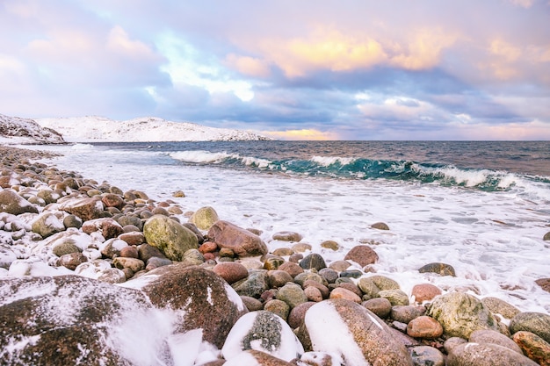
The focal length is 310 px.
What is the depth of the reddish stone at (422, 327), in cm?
279.7
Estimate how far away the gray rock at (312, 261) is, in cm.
431.6
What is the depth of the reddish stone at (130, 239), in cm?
440.0
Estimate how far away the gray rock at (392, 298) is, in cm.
335.9
